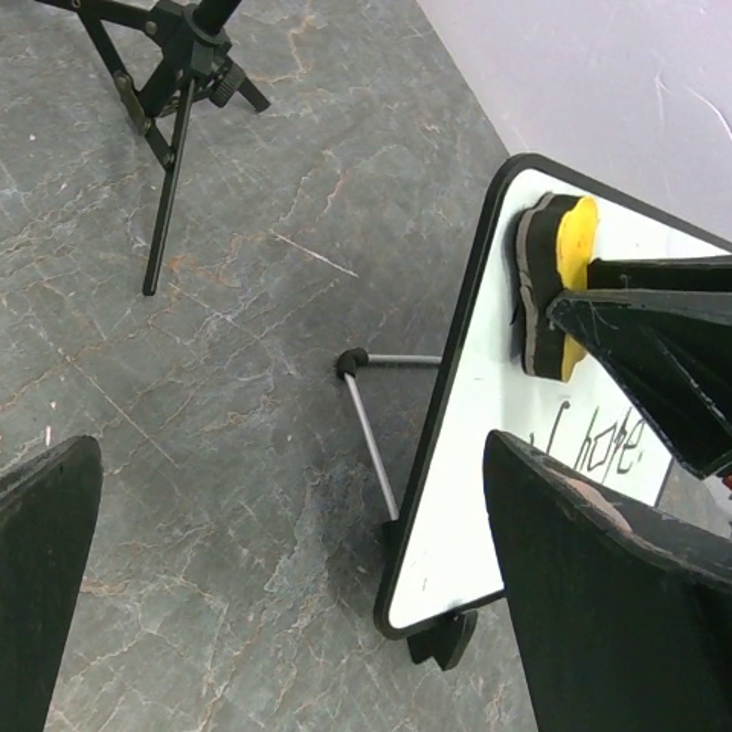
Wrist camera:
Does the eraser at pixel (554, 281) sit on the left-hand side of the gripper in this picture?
No
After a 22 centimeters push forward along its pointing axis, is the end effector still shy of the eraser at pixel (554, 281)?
No
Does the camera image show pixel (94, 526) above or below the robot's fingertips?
Below
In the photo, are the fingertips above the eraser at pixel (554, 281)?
No
